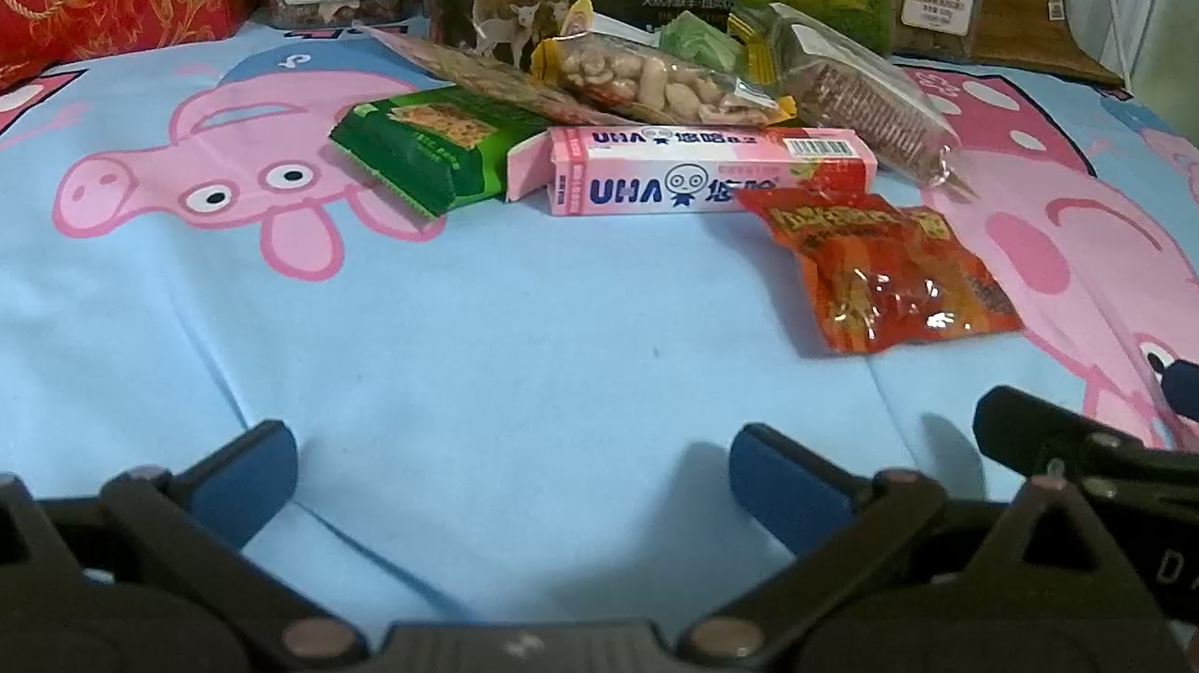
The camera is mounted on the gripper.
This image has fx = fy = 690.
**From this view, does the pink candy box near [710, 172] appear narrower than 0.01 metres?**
Nope.

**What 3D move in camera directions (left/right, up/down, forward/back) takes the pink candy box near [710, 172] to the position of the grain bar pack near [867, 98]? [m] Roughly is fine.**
right by 0.07; up by 0.03; forward by 0.02

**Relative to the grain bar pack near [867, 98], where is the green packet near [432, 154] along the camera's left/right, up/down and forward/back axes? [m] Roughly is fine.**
left by 0.16; down by 0.03; back by 0.02

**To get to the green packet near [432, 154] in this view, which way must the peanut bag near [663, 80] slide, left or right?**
left

